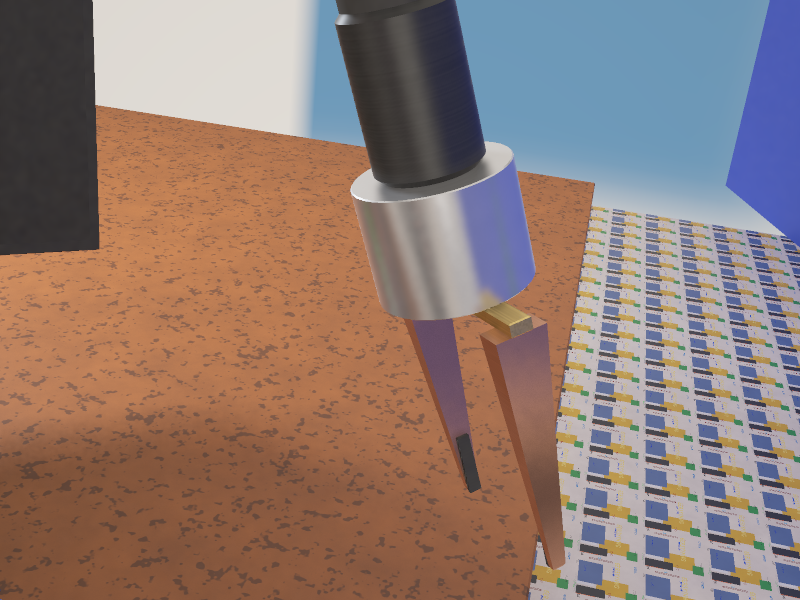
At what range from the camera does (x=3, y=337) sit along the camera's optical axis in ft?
3.69

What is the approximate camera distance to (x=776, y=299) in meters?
3.90

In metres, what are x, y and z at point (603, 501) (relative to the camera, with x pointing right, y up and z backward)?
(0.514, -0.509, -2.553)

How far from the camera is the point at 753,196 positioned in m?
4.96

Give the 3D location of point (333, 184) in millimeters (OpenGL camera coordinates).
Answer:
(-114, 198, -1733)

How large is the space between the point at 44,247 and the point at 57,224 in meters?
0.03

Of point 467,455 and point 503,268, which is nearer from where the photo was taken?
point 503,268

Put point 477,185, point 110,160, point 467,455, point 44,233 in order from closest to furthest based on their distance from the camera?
point 477,185, point 467,455, point 44,233, point 110,160

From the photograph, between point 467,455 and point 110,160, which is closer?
point 467,455

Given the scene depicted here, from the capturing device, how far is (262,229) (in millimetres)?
1506

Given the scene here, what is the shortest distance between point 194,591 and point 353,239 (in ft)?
2.60

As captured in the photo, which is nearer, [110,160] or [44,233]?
[44,233]

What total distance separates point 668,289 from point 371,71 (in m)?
3.69

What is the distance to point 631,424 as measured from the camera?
2920mm

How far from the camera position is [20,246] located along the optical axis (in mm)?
989

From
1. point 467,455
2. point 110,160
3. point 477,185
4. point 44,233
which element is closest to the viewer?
point 477,185

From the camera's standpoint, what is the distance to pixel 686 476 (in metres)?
2.70

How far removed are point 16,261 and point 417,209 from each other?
1.08 meters

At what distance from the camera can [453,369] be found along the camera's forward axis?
1.525ft

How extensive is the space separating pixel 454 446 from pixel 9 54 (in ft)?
2.12

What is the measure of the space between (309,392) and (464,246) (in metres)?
0.73

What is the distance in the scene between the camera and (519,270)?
38.6 centimetres

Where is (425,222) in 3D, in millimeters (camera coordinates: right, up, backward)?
(9, 28, -366)
